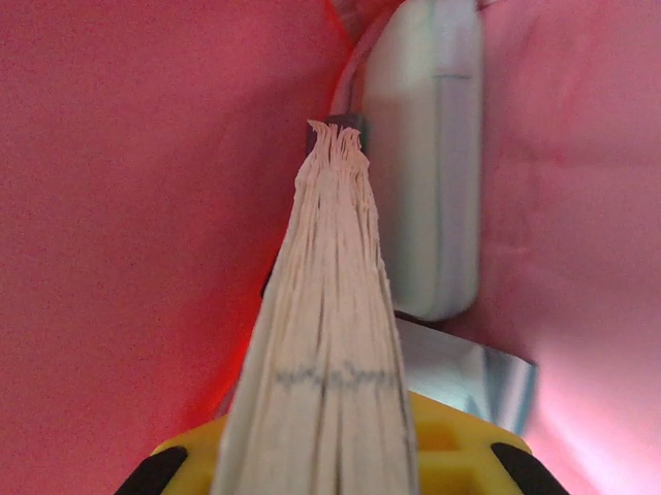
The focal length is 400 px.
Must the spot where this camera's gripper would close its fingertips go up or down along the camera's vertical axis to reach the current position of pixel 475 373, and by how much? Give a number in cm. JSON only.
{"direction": "down", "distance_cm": 2.1}

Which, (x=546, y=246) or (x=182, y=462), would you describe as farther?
(x=546, y=246)

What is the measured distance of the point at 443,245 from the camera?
0.683ft

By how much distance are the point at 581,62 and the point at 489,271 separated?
10.6cm

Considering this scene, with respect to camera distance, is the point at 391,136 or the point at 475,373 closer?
the point at 475,373

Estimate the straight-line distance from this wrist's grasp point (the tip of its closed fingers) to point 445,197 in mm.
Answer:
144

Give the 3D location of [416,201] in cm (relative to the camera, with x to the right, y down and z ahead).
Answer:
(4.6, -2.5, 21.7)

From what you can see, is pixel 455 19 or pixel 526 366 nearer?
pixel 526 366

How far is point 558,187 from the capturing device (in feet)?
0.606

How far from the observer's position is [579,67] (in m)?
0.181

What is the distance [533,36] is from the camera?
0.204 metres

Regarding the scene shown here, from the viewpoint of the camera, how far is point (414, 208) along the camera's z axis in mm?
217

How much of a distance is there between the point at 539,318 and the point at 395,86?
0.488 feet

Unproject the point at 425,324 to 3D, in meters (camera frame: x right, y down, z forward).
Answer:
(0.054, 0.044, 0.232)

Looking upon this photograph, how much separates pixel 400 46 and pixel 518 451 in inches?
8.83

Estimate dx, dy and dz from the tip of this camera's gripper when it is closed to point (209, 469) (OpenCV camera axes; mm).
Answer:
(-19, -3, -35)

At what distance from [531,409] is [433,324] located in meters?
0.069

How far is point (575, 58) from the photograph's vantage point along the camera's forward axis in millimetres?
183

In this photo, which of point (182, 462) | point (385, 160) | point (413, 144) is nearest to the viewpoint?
point (182, 462)

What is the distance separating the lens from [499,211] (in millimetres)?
212

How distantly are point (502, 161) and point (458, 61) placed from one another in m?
0.059

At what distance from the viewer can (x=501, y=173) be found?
21.3 centimetres

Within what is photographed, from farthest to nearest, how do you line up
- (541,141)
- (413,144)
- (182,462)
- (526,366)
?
(413,144) → (541,141) → (526,366) → (182,462)

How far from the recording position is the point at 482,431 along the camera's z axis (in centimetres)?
6.7

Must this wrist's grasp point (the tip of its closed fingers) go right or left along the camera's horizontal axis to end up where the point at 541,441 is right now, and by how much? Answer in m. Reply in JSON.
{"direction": "right", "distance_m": 0.089}

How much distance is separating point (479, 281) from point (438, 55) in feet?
0.401

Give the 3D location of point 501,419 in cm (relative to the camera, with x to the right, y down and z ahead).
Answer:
(7.1, 7.2, 16.9)
